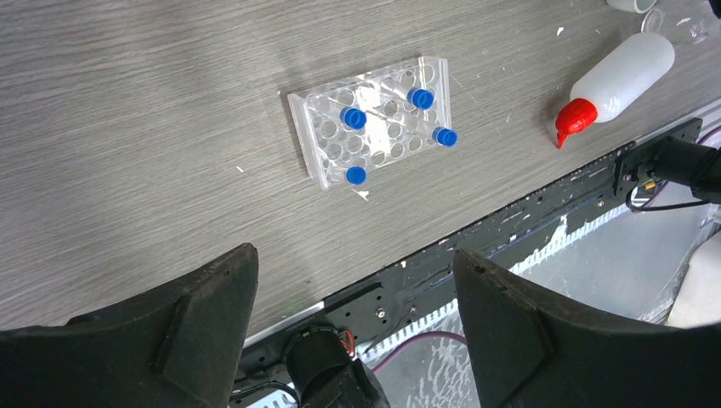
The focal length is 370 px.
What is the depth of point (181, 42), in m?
0.248
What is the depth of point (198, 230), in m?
0.304
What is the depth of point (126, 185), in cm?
26.7
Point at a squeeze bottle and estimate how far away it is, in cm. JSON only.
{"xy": [639, 61], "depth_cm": 40.2}
